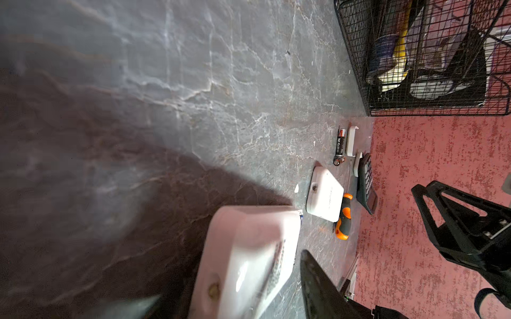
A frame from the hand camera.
In 3D, how far are the fingertips from the orange-handled screwdriver, in mm?
285
